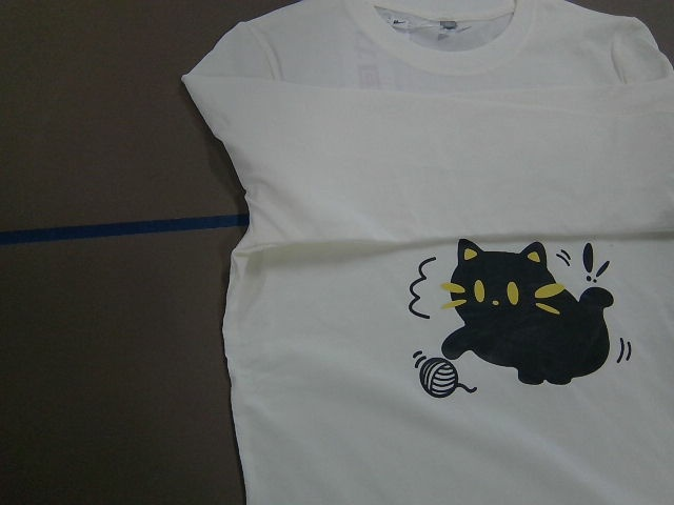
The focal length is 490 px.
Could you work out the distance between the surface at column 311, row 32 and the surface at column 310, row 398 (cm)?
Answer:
32.6 centimeters
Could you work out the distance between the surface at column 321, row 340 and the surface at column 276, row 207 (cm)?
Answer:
11.2 centimeters
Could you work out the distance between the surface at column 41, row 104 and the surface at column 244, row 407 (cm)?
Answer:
29.1 centimeters
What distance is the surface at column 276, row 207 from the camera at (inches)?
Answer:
15.6 inches
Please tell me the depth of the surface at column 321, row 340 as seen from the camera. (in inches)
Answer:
14.9 inches
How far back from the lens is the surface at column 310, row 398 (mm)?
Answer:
365 millimeters
